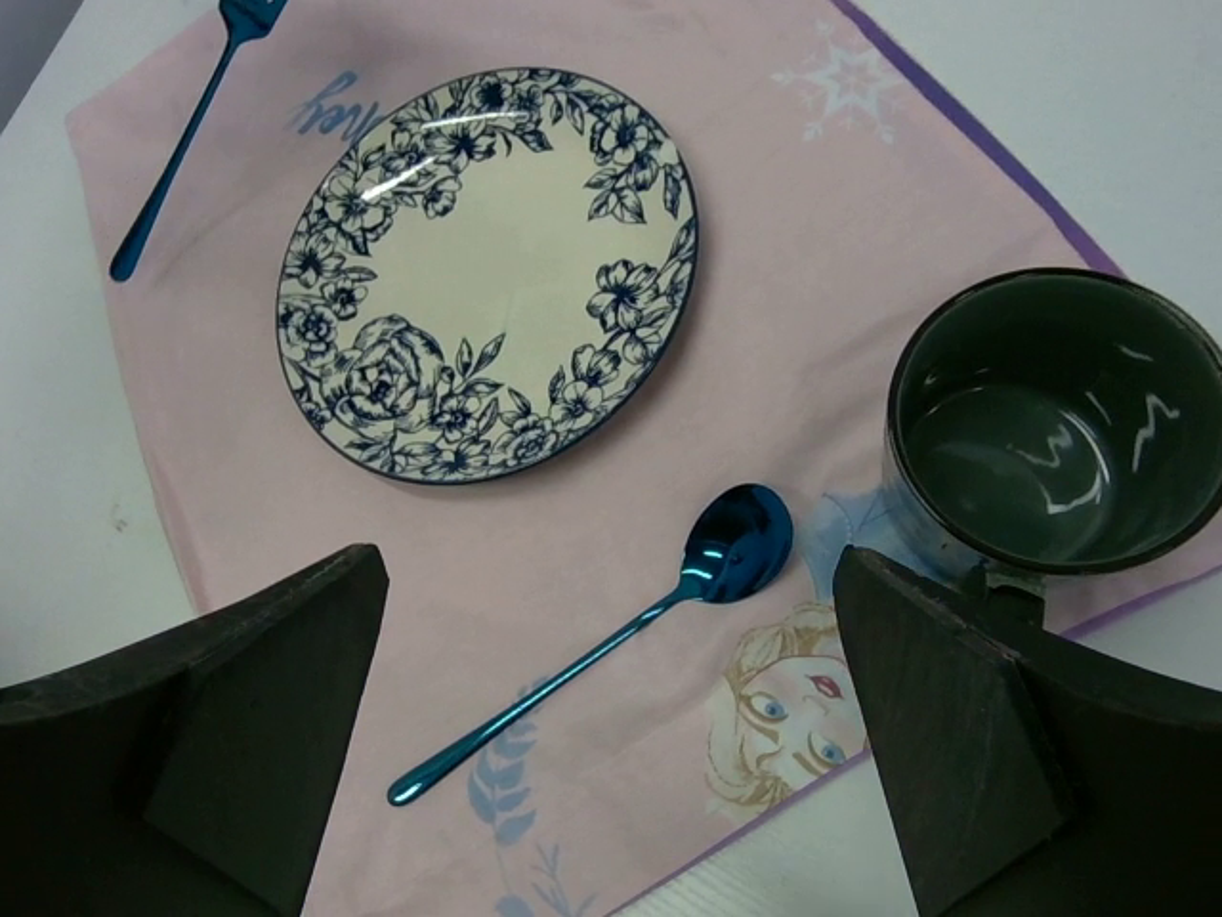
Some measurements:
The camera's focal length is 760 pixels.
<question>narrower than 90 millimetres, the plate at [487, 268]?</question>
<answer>No</answer>
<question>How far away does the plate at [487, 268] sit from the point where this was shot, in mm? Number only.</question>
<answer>370</answer>
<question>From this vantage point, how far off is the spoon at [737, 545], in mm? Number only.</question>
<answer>285</answer>
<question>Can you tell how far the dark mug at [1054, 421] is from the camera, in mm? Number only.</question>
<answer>278</answer>
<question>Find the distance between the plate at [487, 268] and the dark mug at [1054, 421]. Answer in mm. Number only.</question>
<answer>256</answer>
